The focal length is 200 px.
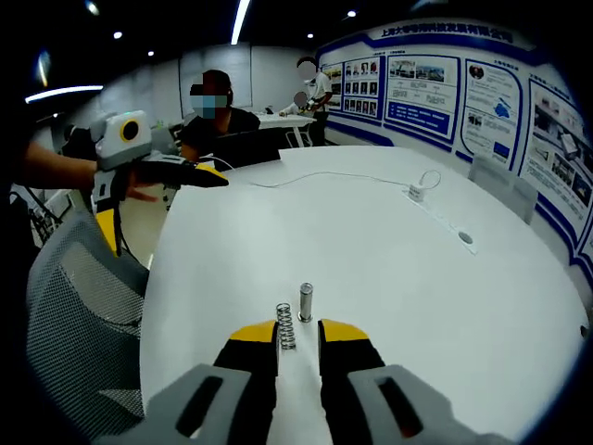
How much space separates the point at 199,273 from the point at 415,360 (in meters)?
0.298

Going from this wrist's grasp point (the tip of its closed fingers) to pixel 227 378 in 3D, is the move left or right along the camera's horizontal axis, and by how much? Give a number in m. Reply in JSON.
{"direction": "left", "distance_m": 0.029}

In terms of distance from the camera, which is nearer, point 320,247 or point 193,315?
point 193,315

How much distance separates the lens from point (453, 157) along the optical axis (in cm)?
154.2

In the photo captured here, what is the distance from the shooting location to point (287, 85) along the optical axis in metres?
3.698

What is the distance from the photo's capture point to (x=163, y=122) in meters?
3.096

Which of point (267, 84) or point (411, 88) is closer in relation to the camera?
point (411, 88)

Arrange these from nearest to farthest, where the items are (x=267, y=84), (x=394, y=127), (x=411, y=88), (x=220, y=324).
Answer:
(x=220, y=324), (x=411, y=88), (x=394, y=127), (x=267, y=84)

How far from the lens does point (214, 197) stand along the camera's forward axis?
1.415 feet

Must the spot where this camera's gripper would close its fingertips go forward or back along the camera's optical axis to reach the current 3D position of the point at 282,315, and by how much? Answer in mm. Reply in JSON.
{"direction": "forward", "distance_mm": 71}

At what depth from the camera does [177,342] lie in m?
0.163

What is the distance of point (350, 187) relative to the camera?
473 mm

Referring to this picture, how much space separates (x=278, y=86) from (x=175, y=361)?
16.272 feet

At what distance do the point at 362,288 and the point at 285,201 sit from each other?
24.8 centimetres

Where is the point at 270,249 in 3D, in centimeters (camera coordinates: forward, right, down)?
(29.4, -4.6, 3.1)

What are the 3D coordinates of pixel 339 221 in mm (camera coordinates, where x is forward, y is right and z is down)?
(356, 73, -16)

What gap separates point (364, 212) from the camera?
1.249 ft

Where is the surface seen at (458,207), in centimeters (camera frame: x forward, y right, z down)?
(42.3, 45.4, -6.5)

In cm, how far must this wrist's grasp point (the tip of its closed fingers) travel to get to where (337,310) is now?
10.0

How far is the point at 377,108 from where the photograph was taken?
94.28 inches

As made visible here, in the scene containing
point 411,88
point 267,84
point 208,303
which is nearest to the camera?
point 208,303

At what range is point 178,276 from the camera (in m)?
0.241

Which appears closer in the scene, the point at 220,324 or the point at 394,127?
the point at 220,324

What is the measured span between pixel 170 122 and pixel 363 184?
468.5 cm

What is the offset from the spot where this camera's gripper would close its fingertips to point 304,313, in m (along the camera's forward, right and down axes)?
(0.067, 0.000, 0.027)

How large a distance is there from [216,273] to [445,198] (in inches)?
23.80

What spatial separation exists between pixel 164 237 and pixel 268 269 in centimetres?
22.7
